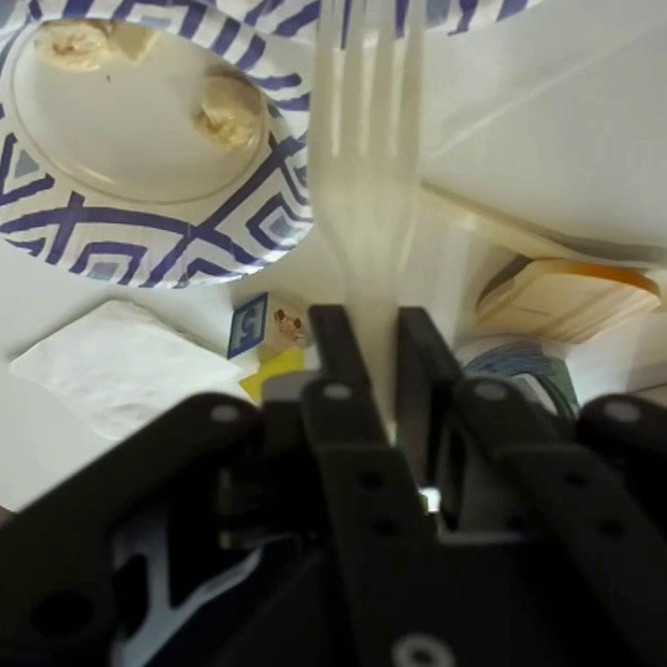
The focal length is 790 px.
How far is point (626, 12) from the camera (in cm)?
25.3
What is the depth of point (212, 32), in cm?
23.5
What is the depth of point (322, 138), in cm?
18.3
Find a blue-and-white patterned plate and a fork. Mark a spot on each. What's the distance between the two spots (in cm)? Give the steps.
Blue-and-white patterned plate: pixel (201, 241), depth: about 33.6 cm
Fork: pixel (363, 126), depth: about 18.2 cm
Gap across the image: about 4.6 cm
Depth gap = 33.6 - 18.2 = 15.4 cm
Total distance = sqrt(gap across the image^2 + depth gap^2) = sqrt(4.6^2 + 15.4^2) = 16.1 cm
